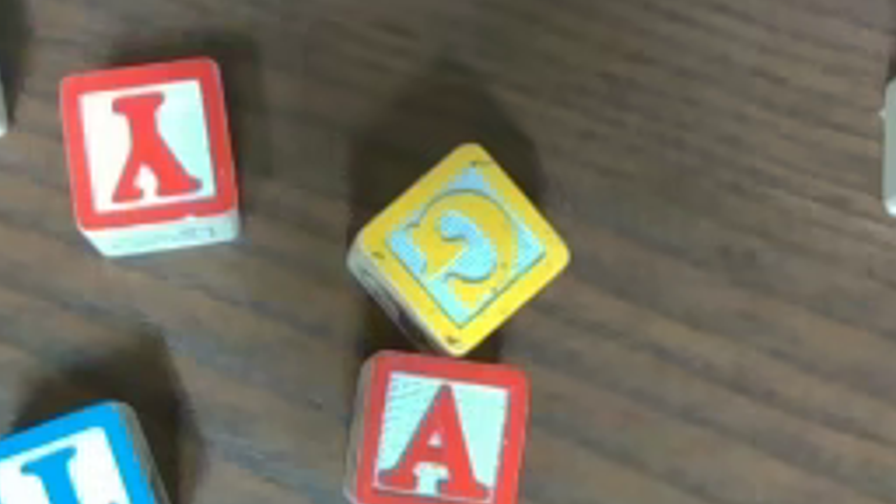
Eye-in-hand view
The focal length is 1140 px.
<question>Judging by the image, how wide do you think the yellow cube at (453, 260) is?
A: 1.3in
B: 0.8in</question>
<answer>A</answer>
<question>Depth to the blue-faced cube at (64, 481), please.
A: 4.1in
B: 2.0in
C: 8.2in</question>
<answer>C</answer>
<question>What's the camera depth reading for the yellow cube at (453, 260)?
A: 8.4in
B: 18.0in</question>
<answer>A</answer>
